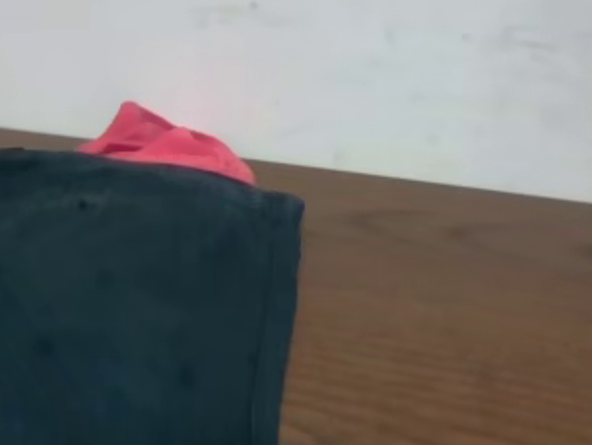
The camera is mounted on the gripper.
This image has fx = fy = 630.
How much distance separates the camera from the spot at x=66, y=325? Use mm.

That's 302 mm.

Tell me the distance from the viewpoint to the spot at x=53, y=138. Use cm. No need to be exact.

Roughly 63 cm from the viewpoint.

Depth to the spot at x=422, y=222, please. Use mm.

534 mm, roughly.

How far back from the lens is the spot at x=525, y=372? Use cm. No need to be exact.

Close to 37 cm.

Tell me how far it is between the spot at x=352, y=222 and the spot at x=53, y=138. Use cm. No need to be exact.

Close to 31 cm.

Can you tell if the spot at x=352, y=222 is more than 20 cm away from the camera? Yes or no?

yes

